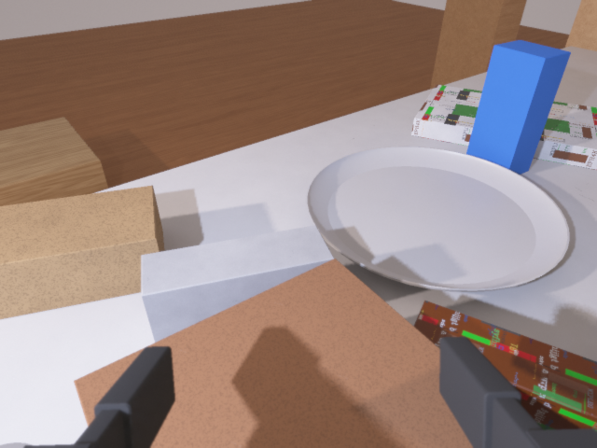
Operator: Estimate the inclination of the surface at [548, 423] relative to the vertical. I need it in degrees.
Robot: 0°.
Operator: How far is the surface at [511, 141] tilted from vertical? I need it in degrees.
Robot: 0°.
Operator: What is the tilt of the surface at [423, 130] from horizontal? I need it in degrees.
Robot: 90°.
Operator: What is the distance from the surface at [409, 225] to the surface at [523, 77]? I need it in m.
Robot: 0.211 metres.
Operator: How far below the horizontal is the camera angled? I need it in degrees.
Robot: 36°.
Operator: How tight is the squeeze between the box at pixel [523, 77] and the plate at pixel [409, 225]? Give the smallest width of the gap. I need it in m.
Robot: 0.009 metres.
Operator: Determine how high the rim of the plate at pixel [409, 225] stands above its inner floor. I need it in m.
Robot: 0.016 metres.
